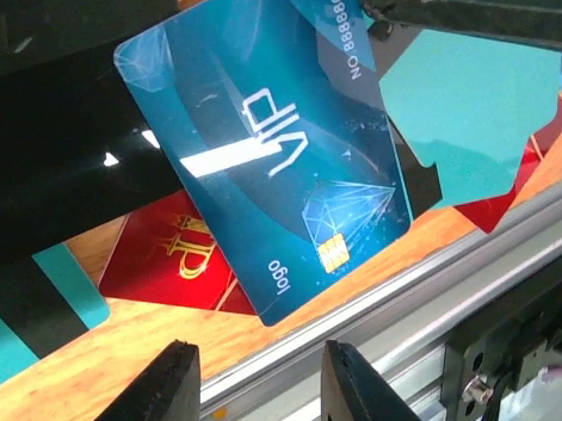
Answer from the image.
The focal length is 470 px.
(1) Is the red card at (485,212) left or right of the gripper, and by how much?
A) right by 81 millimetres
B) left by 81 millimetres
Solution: A) right by 81 millimetres
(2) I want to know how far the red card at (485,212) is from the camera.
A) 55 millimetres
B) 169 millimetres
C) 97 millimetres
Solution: B) 169 millimetres
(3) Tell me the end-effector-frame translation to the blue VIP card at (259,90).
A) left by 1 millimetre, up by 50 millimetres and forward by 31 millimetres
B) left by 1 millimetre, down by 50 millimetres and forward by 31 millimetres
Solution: A) left by 1 millimetre, up by 50 millimetres and forward by 31 millimetres
